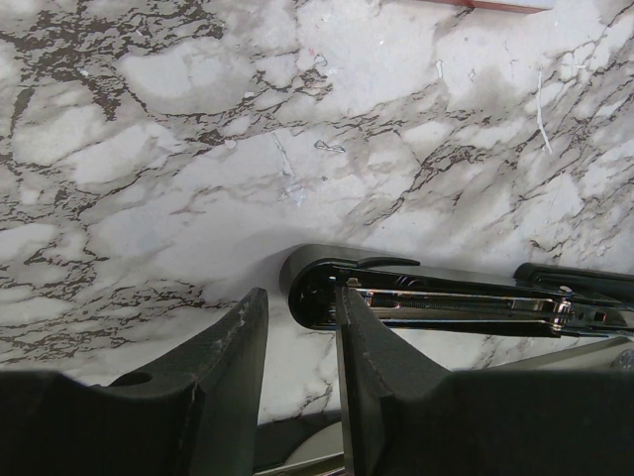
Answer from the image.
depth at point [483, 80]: 0.182 metres.
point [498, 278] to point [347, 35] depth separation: 0.053 metres.
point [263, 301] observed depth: 0.131 metres.
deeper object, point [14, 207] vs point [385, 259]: Point [385, 259].
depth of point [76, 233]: 0.139 metres.
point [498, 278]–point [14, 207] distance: 0.198 metres.
